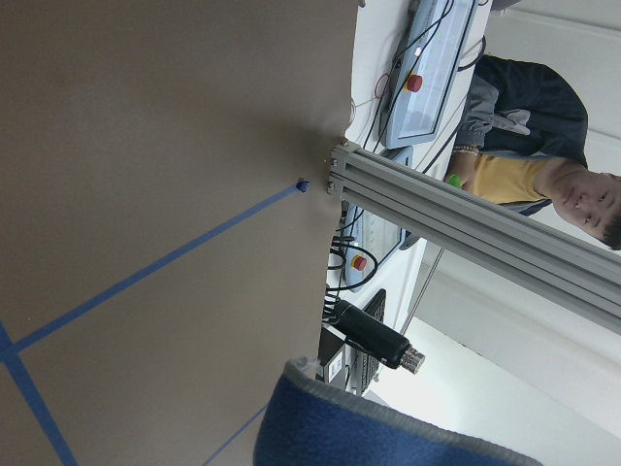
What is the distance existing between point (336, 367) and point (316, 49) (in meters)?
0.780

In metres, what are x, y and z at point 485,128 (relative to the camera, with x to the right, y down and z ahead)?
(0.488, -0.299, 1.261)

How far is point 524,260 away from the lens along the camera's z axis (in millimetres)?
442

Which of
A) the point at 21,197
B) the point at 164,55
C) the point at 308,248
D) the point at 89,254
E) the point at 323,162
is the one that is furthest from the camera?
the point at 308,248

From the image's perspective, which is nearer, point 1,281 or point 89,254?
point 1,281

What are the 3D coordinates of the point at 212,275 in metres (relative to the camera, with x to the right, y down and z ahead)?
(-0.103, 0.041, 0.473)

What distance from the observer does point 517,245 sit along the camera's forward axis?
1.448 ft

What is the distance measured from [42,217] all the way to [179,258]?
0.138m

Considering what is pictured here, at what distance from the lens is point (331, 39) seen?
17.94 inches

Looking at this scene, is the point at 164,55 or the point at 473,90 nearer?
the point at 164,55

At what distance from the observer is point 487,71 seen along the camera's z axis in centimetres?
125.9

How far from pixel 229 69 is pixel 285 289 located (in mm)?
322

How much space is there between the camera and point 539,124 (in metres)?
1.304

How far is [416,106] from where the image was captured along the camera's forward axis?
0.859 metres

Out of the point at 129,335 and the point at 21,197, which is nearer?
the point at 21,197

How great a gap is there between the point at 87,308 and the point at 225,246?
5.79 inches

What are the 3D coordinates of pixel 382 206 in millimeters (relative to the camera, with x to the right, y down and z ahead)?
(84, -34, 528)

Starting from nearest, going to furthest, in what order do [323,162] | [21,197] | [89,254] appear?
[21,197] < [89,254] < [323,162]

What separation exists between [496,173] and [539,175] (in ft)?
0.413

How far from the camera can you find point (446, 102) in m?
0.953

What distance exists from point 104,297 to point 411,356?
0.755m

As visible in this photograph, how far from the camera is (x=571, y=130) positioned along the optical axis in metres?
1.296

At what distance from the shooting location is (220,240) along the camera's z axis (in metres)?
0.458
